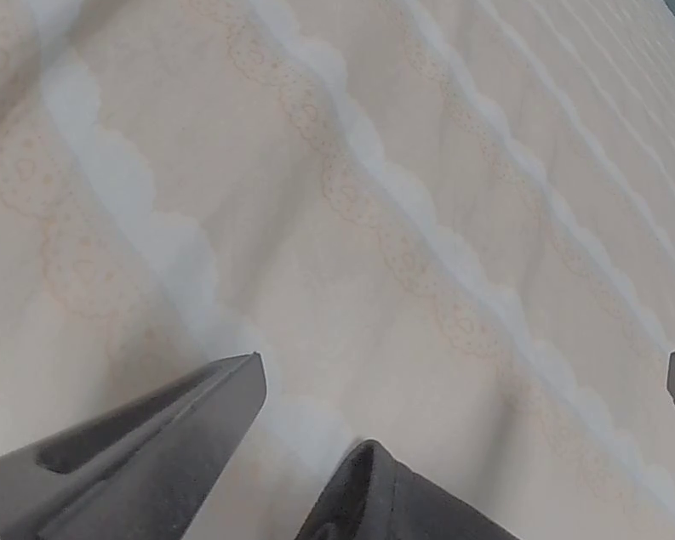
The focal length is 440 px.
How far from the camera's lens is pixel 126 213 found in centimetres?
10.4

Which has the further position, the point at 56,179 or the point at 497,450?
the point at 497,450

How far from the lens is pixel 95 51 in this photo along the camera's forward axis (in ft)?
0.355

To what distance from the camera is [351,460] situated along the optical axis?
112 millimetres

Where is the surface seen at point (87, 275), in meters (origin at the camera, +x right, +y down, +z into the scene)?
(-0.055, 0.003, 0.097)

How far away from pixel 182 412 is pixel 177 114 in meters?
0.076

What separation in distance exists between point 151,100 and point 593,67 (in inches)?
12.44

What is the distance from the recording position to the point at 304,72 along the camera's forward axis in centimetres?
14.0

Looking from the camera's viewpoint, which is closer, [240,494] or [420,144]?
[240,494]

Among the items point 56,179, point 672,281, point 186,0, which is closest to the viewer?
point 56,179

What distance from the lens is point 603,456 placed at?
15.2cm

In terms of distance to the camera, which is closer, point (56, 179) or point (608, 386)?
point (56, 179)

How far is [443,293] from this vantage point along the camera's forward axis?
14.1 cm

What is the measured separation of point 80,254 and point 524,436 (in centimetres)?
13.5

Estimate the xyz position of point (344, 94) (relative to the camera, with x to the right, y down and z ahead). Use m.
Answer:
(0.001, -0.059, 0.145)

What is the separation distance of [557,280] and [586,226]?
1.82 inches

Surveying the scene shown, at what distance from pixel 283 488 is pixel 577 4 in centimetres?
43.5

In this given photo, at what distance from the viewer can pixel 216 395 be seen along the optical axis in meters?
0.092

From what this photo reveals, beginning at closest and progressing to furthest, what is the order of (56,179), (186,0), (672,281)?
(56,179) → (186,0) → (672,281)

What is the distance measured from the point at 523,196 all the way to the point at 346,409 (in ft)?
0.388

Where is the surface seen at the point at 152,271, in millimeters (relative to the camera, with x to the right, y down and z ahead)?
(-42, 2, 104)

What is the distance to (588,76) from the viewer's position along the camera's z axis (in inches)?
10.42

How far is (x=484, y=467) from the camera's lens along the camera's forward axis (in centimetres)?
12.8
